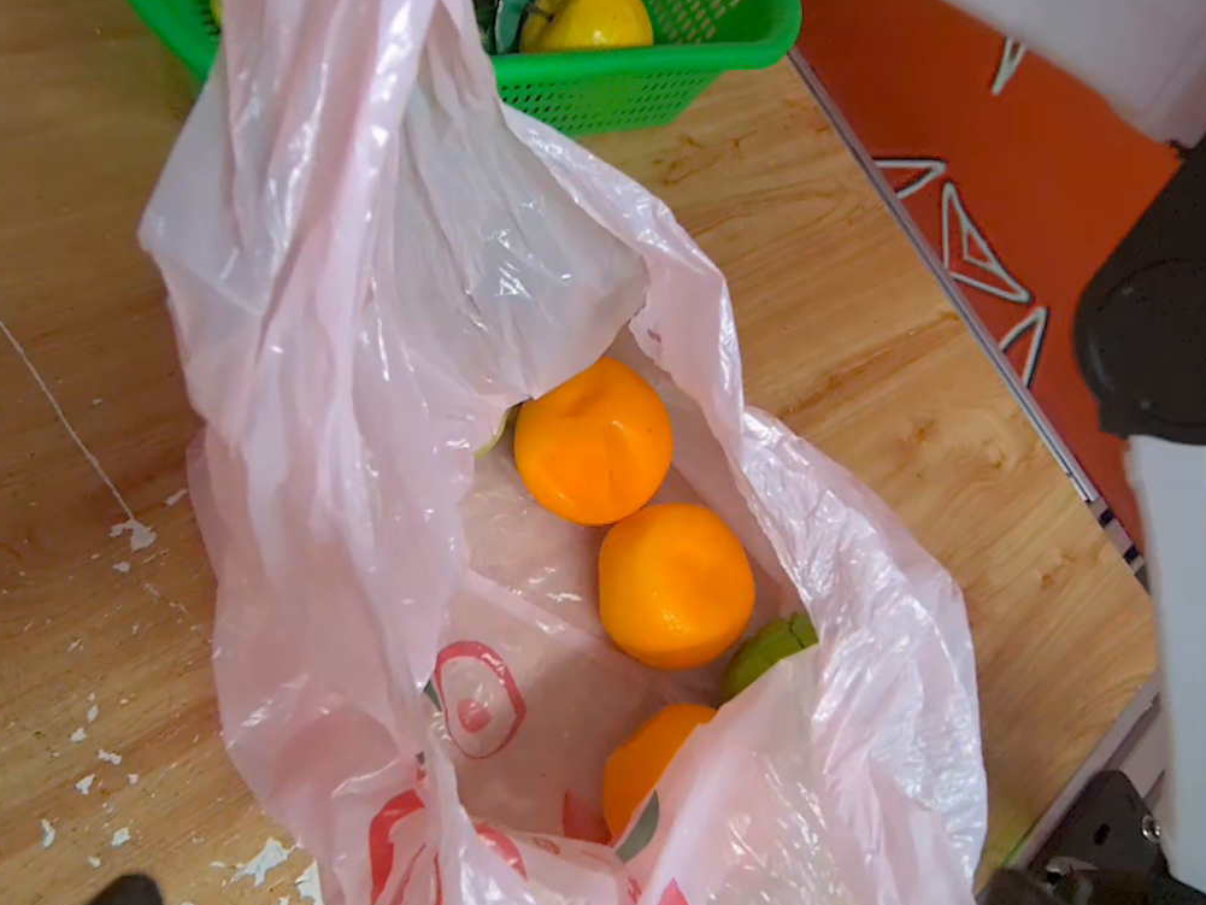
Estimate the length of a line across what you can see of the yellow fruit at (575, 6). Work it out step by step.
Actual size ≈ 6.4 cm
Edges: (530, 9), (644, 3)
Apparent size = √((644 − 530)² + (9 − 3)²) = 114 px
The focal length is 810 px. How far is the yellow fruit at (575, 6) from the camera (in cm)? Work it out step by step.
Distance = focal length × actual size ÷ apparent size = 810 × 6.4 ÷ 114 = 45.5 cm
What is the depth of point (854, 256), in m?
0.581
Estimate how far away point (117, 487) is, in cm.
34.6
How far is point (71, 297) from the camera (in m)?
0.367
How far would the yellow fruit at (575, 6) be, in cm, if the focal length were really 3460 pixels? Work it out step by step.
Distance = focal length × actual size ÷ apparent size = 3460 × 6.4 ÷ 114 = 194.2 cm
